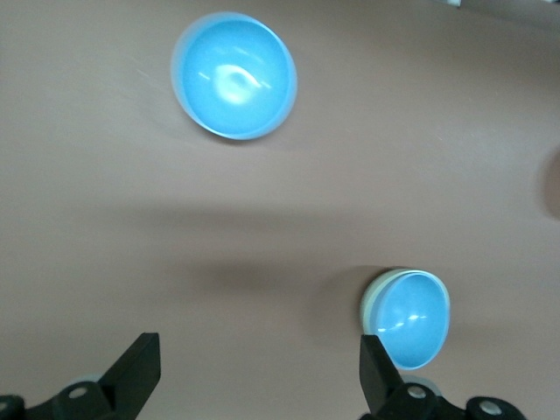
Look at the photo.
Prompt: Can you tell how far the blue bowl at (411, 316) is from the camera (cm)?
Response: approximately 51.1 cm

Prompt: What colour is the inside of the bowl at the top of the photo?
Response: The inside of that bowl is bright blue.

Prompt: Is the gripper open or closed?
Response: It is open.

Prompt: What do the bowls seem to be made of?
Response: Smooth, shiny plastic

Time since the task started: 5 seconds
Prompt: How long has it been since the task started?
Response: 5 seconds

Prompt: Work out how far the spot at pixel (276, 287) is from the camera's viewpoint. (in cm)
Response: approximately 49.5 cm

